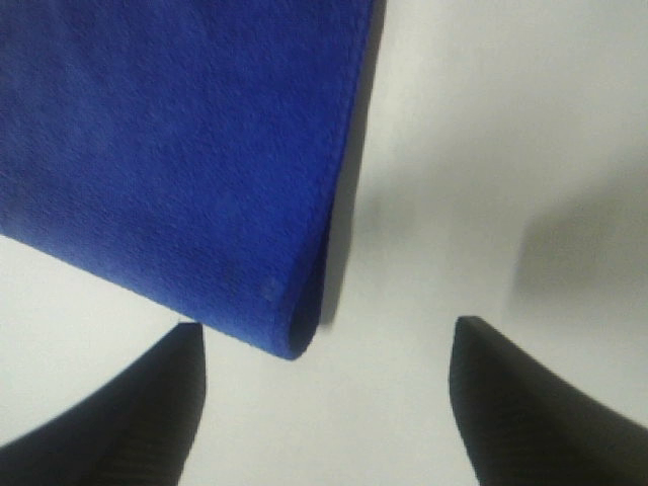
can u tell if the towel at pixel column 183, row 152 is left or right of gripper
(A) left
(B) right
A
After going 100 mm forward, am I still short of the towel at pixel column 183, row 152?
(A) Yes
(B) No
B
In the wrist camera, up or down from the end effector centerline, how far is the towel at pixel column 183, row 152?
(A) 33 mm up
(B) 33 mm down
A
